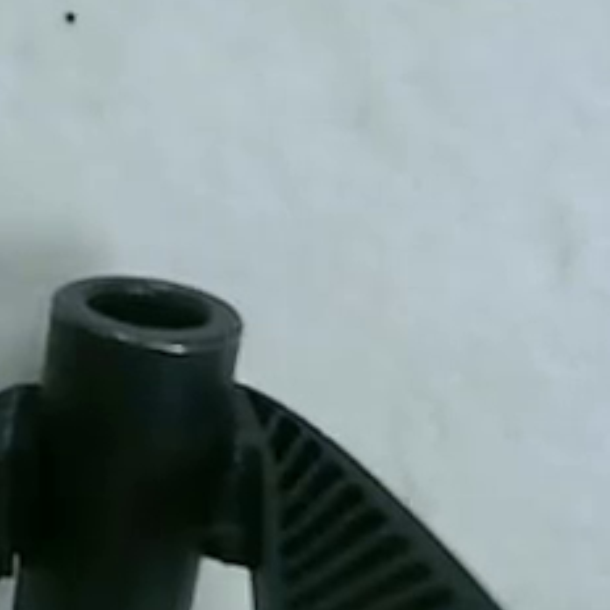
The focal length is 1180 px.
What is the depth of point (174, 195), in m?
0.164
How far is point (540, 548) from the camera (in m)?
0.173
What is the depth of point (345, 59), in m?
0.166
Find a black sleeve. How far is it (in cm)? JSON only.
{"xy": [122, 527], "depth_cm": 12.6}
